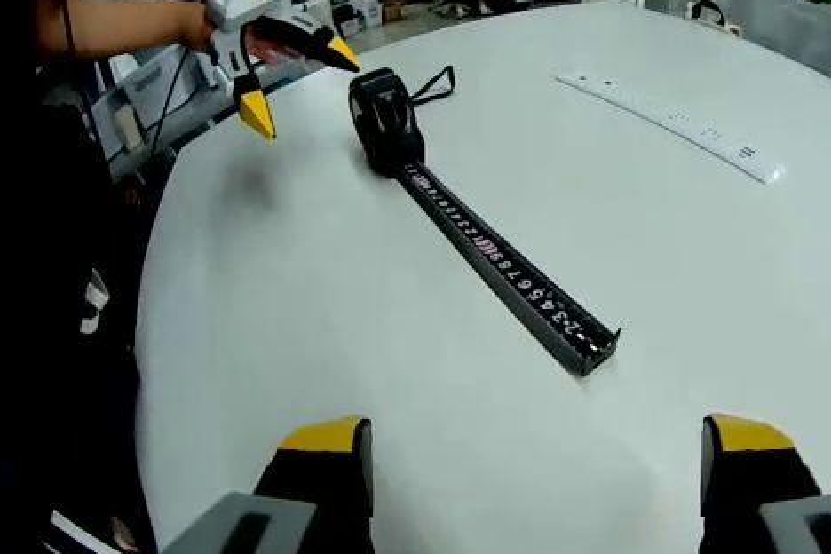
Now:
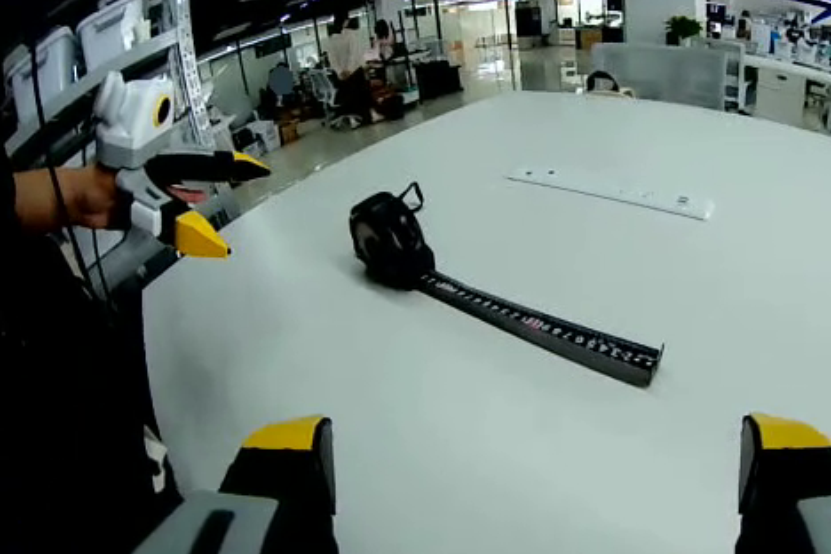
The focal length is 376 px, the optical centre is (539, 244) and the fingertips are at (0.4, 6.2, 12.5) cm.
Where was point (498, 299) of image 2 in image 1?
[464, 207]
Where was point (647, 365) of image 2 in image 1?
[590, 350]
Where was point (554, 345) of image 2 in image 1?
[496, 283]
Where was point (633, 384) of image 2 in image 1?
[566, 368]
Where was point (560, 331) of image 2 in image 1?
[509, 265]
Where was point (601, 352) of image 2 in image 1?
[541, 311]
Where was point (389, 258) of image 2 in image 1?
[372, 138]
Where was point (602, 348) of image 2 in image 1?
[546, 306]
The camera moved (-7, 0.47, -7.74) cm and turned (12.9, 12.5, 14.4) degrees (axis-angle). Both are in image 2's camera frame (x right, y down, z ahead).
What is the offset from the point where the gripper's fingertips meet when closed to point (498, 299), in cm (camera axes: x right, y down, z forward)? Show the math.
In image 1: (464, 207)
Lens distortion: small
Corrected for the turn = (464, 207) rotated by (-12.9, -12.5, -14.4) degrees = (376, 324)
Parallax in x = 376 - 498 = -122 px
Pixels from centre = 376 - 539 = -163 px
Depth = (focal length × move right - pixels from centre × move ahead) / parallax = (376 × (-7) - (-163) × (-7.74)) / (-122) = (-2632 - 1261.62) / (-122) = -3893.62 / (-122) = 31.9 cm
Right of the camera = (x - centre x) × depth / focal length = (498 - 539) × 31.9 / 376 = -3.5 cm
Down from the camera = (y - centre y) × depth / focal length = (299 - 244) × 31.9 / 376 = 4.7 cm
From the fingertips = (right, down, depth) - fingertips = (-3.5, 4.7, 31.9) - (0.4, 6.2, 12.5) = (-3.9, -1.5, 19.4) cm
Between the fingers? no
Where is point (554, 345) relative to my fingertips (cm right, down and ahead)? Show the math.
In image 1: (496, 283)
Lens distortion: small
Corrected for the turn = (496, 283) rotated by (-12.9, -12.5, -14.4) degrees = (429, 398)
Parallax in x = 429 - 554 = -125 px
Pixels from centre = 429 - 539 = -110 px
Depth = (focal length × move right - pixels from centre × move ahead) / parallax = (376 × (-7) - (-110) × (-7.74)) / (-125) = (-2632 - 851.4) / (-125) = -3483.4 / (-125) = 27.9 cm
Right of the camera ≈ 1.2 cm
Down from the camera ≈ 7.6 cm
From the fingertips = (right, down, depth) - fingertips = (1.2, 7.6, 27.9) - (0.4, 6.2, 12.5) = (0.8, 1.4, 15.4) cm
Between the fingers? no
